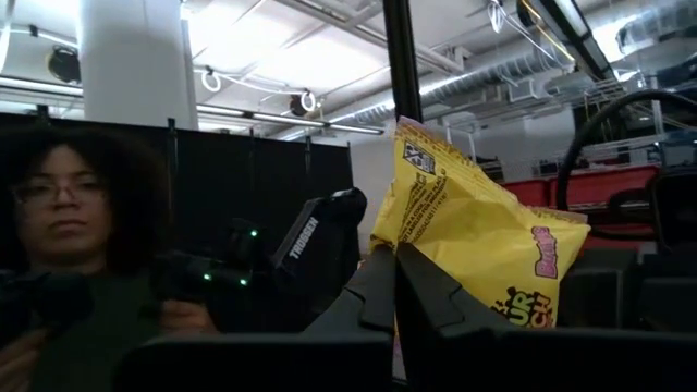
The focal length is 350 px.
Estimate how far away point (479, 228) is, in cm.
11.8
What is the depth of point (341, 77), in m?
4.56
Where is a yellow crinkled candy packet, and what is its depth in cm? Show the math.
Position in the image: (468, 235)
Edges: (390, 184), (564, 275)
Apparent span = √((564 − 390)² + (275 − 184)²) = 196 px
Physical span ≈ 6.5 cm
Depth = focal length × physical span / apparent span = 350 × 6.5 / 196 = 11.6 cm
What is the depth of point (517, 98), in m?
4.32
